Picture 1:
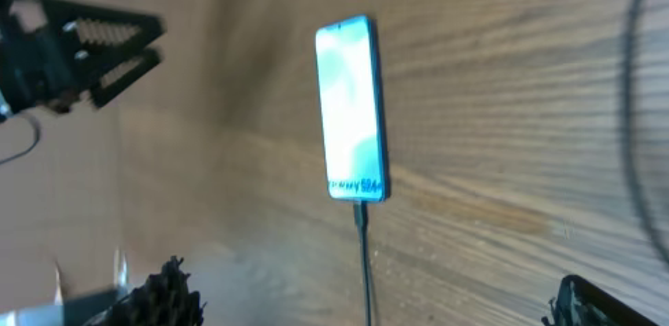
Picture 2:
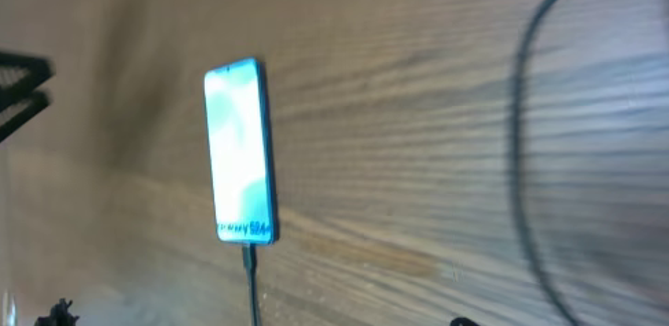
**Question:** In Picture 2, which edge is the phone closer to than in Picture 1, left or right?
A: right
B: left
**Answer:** B: left

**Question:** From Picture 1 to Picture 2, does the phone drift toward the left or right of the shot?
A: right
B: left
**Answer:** B: left

